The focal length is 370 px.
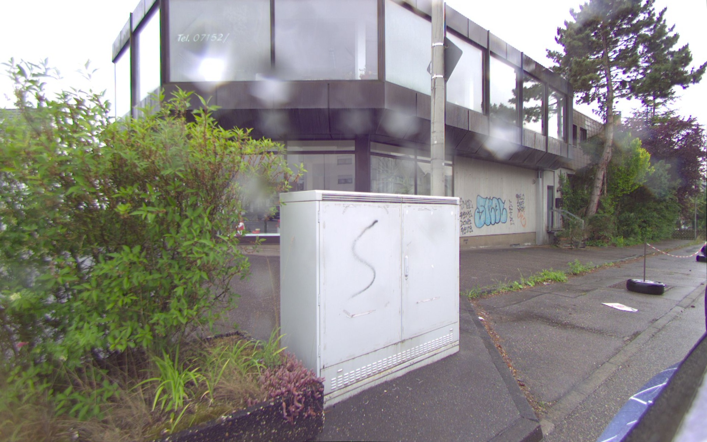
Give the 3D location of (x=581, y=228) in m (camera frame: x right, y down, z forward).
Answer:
(10.40, 0.52, 16.29)

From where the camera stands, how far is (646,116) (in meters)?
27.7

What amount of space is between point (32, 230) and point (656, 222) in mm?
31216

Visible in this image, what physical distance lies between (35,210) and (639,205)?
93.0 feet

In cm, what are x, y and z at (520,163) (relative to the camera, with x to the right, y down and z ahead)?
(774, -232, 1652)

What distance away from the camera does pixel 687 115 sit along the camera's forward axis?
2311 centimetres

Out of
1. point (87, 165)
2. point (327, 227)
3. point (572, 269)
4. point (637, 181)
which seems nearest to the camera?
point (87, 165)

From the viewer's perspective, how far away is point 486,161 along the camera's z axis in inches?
582

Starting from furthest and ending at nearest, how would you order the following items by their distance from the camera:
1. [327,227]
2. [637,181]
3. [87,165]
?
[637,181]
[327,227]
[87,165]

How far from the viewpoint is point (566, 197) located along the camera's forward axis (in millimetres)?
19531

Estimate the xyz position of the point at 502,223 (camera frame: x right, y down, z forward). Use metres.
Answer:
(6.56, 0.25, 15.62)

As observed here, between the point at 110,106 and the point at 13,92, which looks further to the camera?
the point at 110,106

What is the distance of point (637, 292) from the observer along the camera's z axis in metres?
7.13

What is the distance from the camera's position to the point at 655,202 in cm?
2214

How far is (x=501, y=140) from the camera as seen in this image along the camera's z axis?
12944 millimetres

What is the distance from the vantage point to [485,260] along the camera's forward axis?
10.3 meters

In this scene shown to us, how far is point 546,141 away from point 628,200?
40.2ft

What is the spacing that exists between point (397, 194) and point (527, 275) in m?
6.57

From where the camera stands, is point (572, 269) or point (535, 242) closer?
point (572, 269)

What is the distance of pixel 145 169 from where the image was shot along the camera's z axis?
1.93 m

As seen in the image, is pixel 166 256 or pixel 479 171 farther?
pixel 479 171

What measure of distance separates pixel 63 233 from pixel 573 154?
19.8 metres

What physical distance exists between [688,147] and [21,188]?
31.3m
